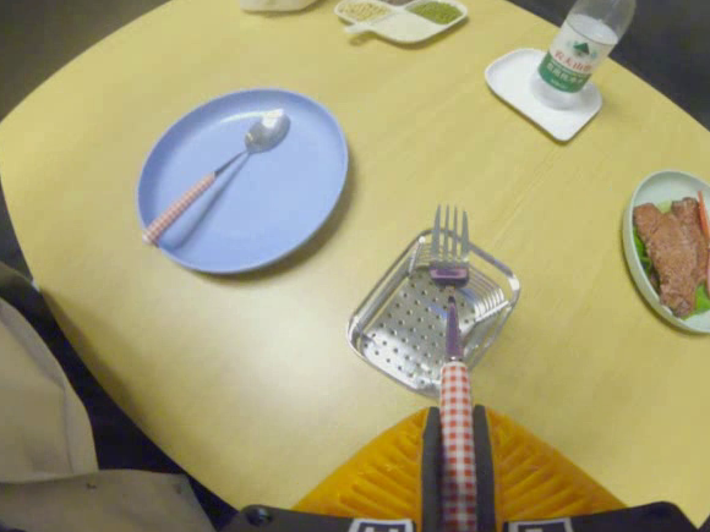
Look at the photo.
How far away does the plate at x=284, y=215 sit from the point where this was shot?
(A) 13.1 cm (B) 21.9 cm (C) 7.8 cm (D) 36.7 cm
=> (D)
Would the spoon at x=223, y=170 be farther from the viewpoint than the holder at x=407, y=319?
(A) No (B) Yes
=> (B)
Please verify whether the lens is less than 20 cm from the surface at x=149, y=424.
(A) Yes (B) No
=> (B)
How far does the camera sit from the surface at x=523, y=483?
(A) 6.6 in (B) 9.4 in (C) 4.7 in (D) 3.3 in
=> (D)
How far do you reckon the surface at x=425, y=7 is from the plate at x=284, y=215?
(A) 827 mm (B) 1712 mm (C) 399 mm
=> (C)
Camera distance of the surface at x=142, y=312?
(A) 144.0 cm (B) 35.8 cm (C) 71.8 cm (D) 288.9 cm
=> (B)
